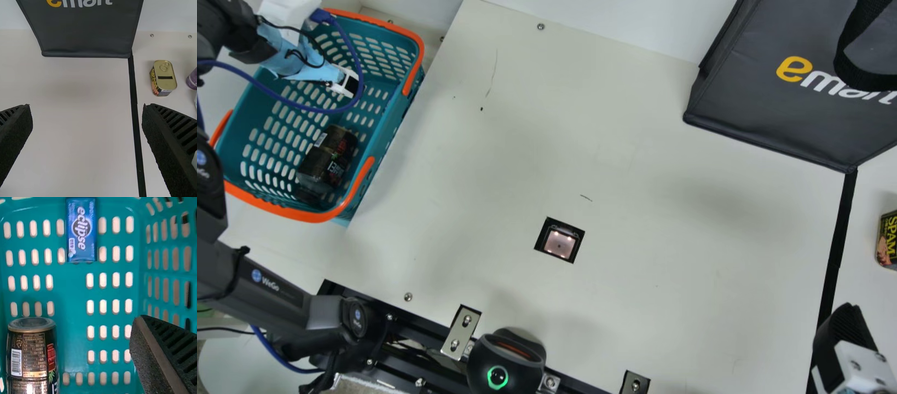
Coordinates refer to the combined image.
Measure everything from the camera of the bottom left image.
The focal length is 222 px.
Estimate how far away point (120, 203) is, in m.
0.274
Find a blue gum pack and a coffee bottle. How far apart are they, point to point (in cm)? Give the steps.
Blue gum pack: at (81, 230), depth ≈ 26.9 cm
Coffee bottle: at (32, 370), depth ≈ 26.2 cm
Gap across the image ≈ 17.9 cm
Depth gap = 26.9 - 26.2 = 0.7 cm
Straight-line distance = √(gap across the image² + depth gap²) = √(17.9² + 0.7²) = 17.9 cm
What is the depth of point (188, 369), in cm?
7.8
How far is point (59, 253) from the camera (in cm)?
29.7
